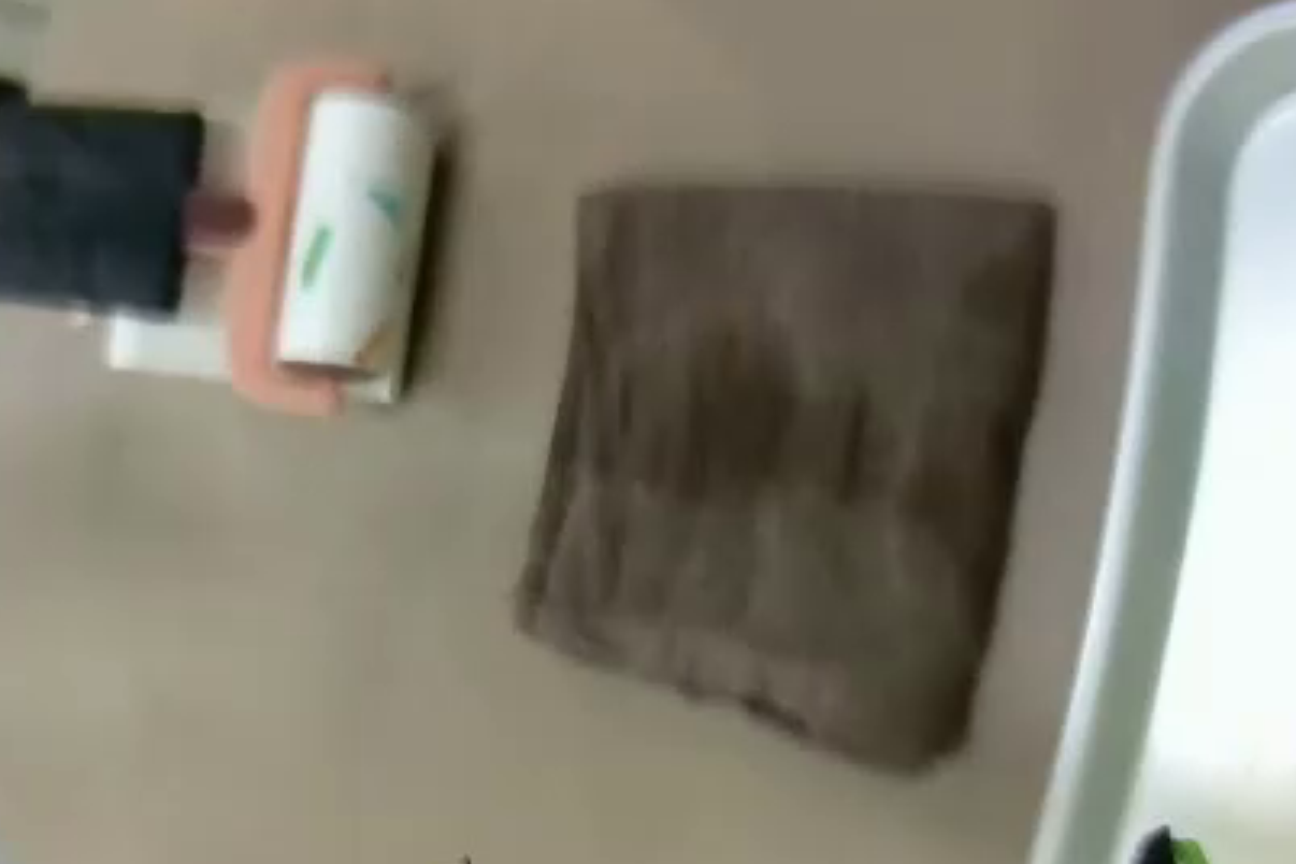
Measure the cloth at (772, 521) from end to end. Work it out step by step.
Actual size ~ 15.8 cm
Edges: (742, 709), (828, 185)
Apparent size = sqrt((828 - 742)**2 + (709 - 185)**2) = 531 px
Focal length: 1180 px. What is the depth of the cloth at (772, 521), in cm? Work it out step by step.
Depth = focal length * actual size / apparent size = 1180 * 15.8 / 531 = 35.1 cm
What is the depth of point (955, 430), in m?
0.307
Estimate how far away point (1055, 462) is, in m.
0.296
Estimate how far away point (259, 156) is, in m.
0.416
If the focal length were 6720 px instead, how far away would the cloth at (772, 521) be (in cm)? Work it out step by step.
Depth = focal length * actual size / apparent size = 6720 * 15.8 / 531 = 200.0 cm
